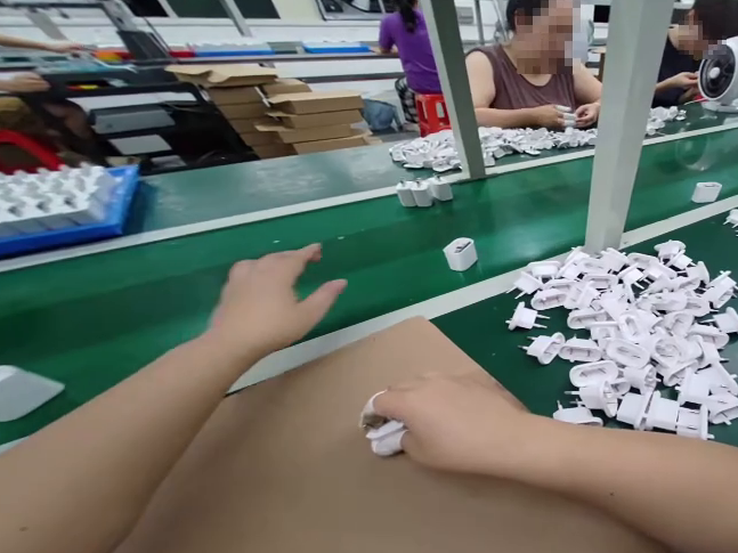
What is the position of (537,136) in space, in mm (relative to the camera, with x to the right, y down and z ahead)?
(408, -515, 917)

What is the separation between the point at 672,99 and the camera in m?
1.252

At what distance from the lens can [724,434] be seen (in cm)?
20.5

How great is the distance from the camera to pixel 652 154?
1.345 m

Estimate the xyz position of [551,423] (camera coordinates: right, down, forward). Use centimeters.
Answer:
(10.7, 13.2, 21.2)

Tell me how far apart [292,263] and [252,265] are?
0.108 ft

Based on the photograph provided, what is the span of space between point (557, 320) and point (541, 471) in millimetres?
224

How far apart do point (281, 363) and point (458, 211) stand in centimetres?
49.3

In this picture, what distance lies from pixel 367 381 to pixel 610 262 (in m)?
0.343

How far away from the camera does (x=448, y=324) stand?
1.438 feet

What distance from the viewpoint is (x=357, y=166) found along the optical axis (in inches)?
39.06

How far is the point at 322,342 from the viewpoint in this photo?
1.543ft

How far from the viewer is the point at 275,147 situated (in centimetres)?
293.2

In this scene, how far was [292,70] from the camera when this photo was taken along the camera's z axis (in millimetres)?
3021

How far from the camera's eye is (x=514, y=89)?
41.97 inches

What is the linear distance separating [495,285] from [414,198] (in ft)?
1.153

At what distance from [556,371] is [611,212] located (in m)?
0.285

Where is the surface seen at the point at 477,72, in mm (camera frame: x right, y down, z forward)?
(280, -771, 1045)
